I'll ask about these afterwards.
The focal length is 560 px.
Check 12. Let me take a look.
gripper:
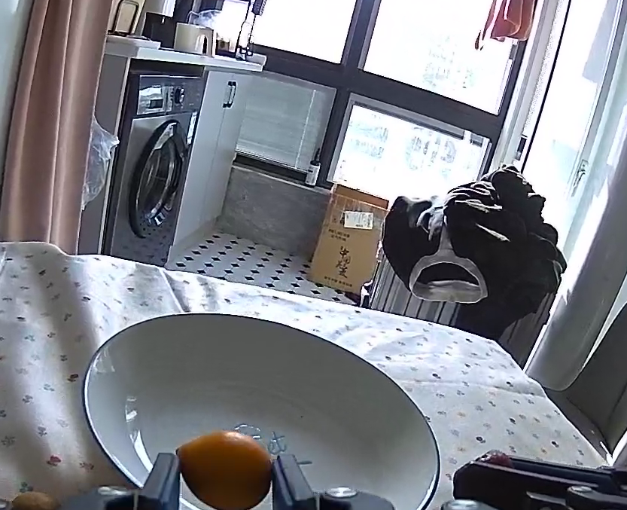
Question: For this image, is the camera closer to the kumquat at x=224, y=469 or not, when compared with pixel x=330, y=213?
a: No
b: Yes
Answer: b: Yes

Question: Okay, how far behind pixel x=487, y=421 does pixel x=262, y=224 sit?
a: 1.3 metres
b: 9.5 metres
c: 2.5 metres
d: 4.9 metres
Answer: c: 2.5 metres

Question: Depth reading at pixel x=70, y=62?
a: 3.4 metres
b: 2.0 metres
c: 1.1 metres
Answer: c: 1.1 metres

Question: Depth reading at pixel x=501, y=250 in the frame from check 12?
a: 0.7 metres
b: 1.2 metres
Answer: b: 1.2 metres

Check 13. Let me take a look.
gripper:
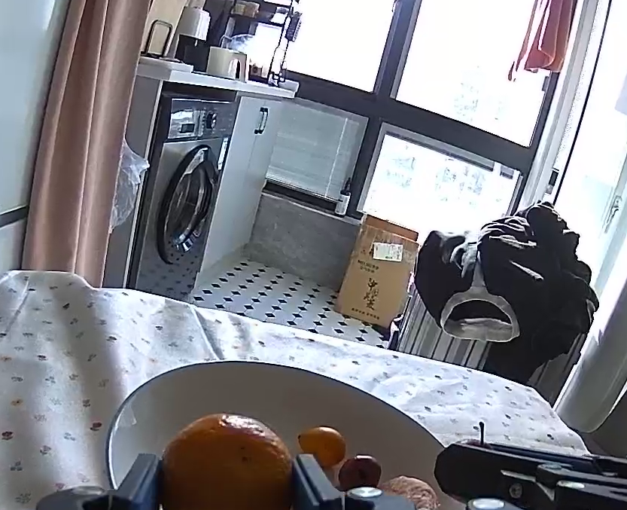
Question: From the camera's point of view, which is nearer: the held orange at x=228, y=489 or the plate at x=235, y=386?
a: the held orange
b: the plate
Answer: a: the held orange

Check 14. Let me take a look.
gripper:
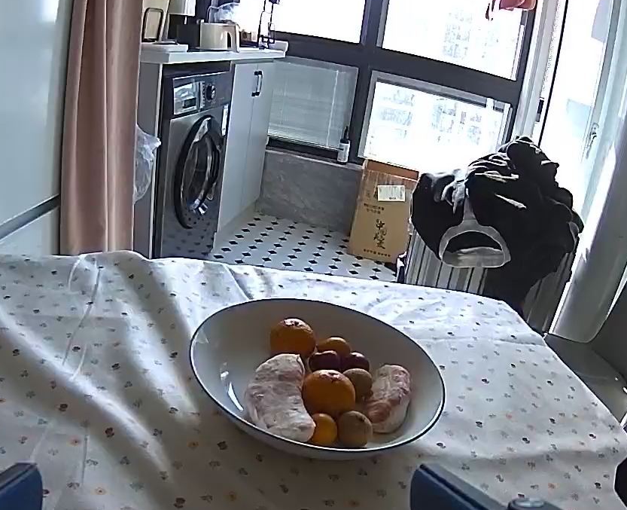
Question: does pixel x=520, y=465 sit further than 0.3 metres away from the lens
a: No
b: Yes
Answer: b: Yes

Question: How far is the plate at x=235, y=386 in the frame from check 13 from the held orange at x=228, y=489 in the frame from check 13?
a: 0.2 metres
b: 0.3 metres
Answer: a: 0.2 metres

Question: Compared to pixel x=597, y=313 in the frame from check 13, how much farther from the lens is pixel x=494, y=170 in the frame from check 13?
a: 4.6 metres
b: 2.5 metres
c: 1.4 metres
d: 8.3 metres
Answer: c: 1.4 metres

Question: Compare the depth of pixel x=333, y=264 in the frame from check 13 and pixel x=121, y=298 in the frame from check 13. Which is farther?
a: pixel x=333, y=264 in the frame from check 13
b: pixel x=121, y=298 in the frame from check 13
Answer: a: pixel x=333, y=264 in the frame from check 13

